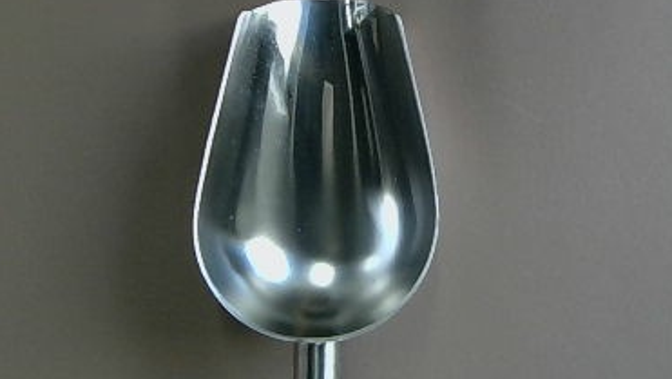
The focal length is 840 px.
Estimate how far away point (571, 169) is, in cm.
36.8
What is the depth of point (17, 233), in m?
0.370
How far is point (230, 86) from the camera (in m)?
0.345
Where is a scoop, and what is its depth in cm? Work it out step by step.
Pixel: (316, 211)
Endpoints: (205, 276), (422, 276)
Span in the image = 422 - 205 = 217 px
True span ≈ 8.5 cm
Distance from the camera = focal length × true span / span in the image = 840 × 8.5 / 217 = 32.9 cm
